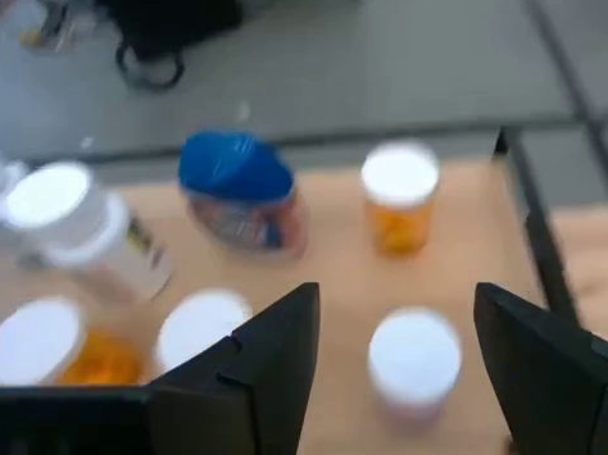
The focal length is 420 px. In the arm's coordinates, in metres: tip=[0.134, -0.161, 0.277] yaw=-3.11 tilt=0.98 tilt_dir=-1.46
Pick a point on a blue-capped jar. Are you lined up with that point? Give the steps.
Blue-capped jar: at (239, 185)
Where the gripper would land if it went straight down: (410, 386)
Offset right in the picture ~ -0.085 m
Offset up in the picture ~ 0.101 m
Picture right, in the arm's axes = (cos(yaw), sin(yaw)) = (cos(-3.11), sin(-3.11)) = (-1.000, -0.032)
Picture up, in the arm's axes = (-sin(yaw), cos(yaw)) = (0.032, -1.000)
Move = offset right * picture right + offset up * picture up = -0.085 * (-1.000, -0.032) + 0.101 * (0.032, -1.000) = (0.088, -0.098) m
New position = tip + move = (0.134, -0.161) + (0.088, -0.098) = (0.222, -0.259) m
Length of the move = sqrt(0.088**2 + (-0.098)**2) = 0.132 m
Lined up (within 0.02 m)? 0.132 >= 0.02, so no
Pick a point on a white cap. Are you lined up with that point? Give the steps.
White cap: at (33, 345)
Where the gripper would land if it went straight down: (410, 386)
Offset right in the picture ~ -0.181 m
Offset up in the picture ~ 0.022 m
Picture right, in the arm's axes = (cos(yaw), sin(yaw)) = (cos(-3.11), sin(-3.11)) = (-1.000, -0.032)
Picture up, in the arm's axes = (-sin(yaw), cos(yaw)) = (0.032, -1.000)
Move = offset right * picture right + offset up * picture up = -0.181 * (-1.000, -0.032) + 0.022 * (0.032, -1.000) = (0.182, -0.016) m
New position = tip + move = (0.134, -0.161) + (0.182, -0.016) = (0.316, -0.177) m
Length of the move = sqrt(0.182**2 + (-0.016)**2) = 0.183 m
Lined up (within 0.02 m)? 0.183 >= 0.02, so no
